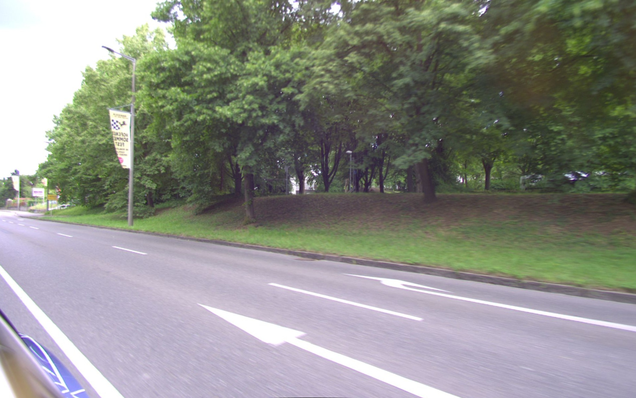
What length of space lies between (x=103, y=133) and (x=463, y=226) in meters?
26.7

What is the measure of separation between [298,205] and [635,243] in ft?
46.8

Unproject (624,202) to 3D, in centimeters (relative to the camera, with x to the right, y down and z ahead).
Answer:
(934, 12, 989)

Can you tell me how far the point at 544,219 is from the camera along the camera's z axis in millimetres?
10528

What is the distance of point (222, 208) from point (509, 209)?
18264mm

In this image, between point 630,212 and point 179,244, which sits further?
point 179,244

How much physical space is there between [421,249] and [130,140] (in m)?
20.7

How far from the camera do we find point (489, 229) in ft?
35.5

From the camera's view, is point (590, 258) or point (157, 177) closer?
point (590, 258)

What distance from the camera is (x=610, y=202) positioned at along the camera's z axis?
33.6 ft

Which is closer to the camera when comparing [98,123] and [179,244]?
[179,244]

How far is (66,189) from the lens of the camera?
159 ft

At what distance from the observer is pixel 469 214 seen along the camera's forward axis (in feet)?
40.4

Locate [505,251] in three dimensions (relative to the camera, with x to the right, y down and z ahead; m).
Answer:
(5.18, 1.39, 8.88)

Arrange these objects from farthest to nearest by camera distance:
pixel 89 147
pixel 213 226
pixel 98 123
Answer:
pixel 98 123, pixel 89 147, pixel 213 226

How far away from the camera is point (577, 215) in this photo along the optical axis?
33.4 ft

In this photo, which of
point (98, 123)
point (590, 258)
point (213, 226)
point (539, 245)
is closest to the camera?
point (590, 258)

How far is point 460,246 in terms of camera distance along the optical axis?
9721mm

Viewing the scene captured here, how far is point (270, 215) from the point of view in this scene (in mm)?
18935

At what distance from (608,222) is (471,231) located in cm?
350

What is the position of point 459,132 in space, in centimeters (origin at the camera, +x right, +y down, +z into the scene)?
(585, -253, 1321)

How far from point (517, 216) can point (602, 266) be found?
15.4 ft

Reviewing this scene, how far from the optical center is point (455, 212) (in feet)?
41.6
